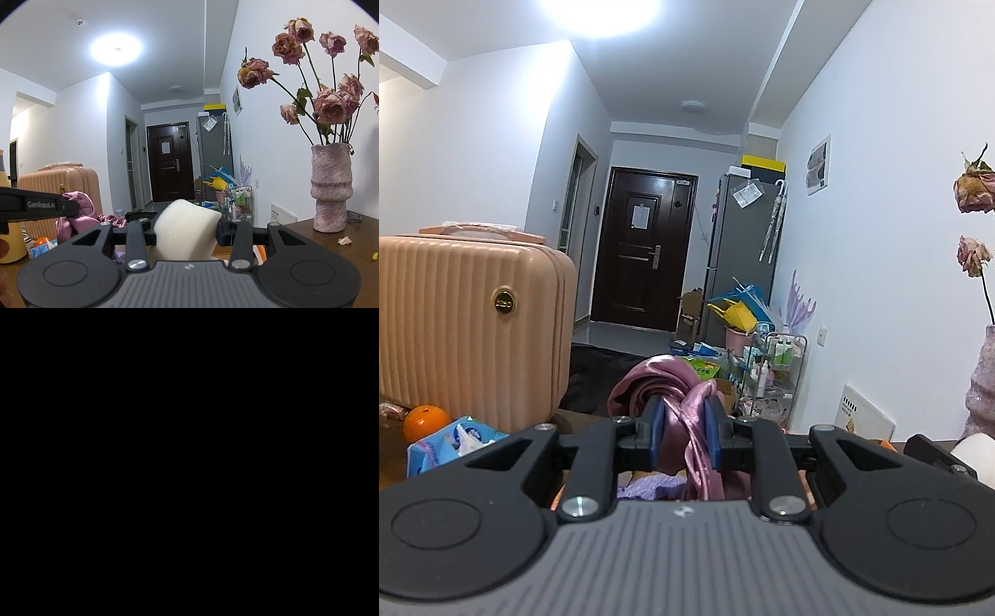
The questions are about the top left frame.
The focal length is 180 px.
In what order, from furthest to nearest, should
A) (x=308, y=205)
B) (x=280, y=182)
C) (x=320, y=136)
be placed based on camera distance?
(x=280, y=182) → (x=308, y=205) → (x=320, y=136)

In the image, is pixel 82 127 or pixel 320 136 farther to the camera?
pixel 82 127

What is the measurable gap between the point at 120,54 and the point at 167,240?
110.77 inches

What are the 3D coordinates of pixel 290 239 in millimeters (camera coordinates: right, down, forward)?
(49, 34, 72)

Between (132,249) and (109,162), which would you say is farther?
(109,162)

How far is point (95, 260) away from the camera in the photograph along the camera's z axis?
53 millimetres

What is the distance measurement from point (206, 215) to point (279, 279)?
0.063m

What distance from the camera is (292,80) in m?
0.762

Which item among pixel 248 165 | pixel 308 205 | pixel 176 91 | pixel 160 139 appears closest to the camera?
pixel 308 205

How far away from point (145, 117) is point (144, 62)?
2178 mm

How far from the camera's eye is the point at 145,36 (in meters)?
1.737

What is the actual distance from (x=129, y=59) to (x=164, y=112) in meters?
2.277

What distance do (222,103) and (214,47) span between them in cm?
115.1

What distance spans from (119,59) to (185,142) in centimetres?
274.3

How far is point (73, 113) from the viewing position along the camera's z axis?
248.0cm

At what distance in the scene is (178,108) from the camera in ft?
14.617

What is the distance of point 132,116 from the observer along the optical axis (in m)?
3.766

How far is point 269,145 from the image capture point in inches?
50.42

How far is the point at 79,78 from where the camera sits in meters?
2.369

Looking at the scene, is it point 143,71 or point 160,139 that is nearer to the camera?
point 143,71

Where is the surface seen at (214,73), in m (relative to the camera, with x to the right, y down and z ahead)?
(0.430, -1.717, 2.774)

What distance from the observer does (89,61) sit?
199.2cm

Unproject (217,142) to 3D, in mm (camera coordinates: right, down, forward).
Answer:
(440, -458, 2850)
